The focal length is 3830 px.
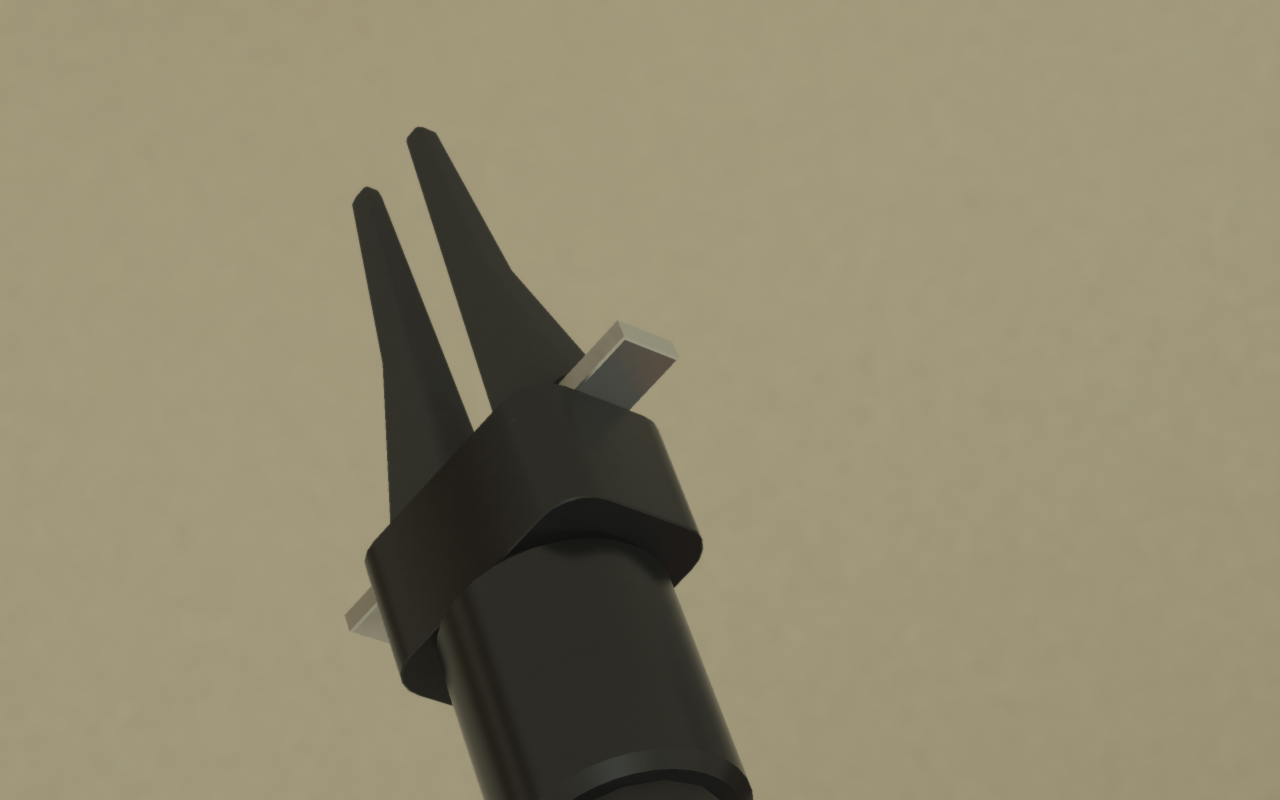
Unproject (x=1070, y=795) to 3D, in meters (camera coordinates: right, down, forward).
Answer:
(0.214, 0.197, 1.907)

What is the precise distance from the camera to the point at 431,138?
3.016 feet

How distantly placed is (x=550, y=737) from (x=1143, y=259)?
4.505 feet

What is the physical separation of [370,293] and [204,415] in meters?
1.05

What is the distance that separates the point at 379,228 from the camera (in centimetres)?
92.2

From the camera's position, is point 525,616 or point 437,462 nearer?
point 525,616

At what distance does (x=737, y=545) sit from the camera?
1.96m

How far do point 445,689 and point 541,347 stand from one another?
7.9 centimetres

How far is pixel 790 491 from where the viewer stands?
6.514 ft

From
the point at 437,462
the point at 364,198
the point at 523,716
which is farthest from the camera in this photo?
the point at 364,198

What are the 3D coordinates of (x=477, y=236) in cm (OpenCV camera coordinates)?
(-3.8, -3.8, 89.1)

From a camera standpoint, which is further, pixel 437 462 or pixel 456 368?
pixel 456 368

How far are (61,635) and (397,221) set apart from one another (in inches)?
12.41

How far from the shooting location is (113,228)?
201.2 cm

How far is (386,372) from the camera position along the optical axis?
896 mm

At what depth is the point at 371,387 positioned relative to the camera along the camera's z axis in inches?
77.97

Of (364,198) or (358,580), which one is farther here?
(358,580)

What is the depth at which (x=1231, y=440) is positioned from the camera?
6.731ft

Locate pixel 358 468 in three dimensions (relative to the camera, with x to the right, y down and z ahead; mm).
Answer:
(-143, 35, 1950)

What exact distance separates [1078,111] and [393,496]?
1.34m

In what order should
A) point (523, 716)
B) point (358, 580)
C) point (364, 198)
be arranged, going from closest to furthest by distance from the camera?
point (523, 716)
point (364, 198)
point (358, 580)

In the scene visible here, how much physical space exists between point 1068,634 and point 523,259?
0.35 m

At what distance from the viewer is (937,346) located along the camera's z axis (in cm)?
205.6
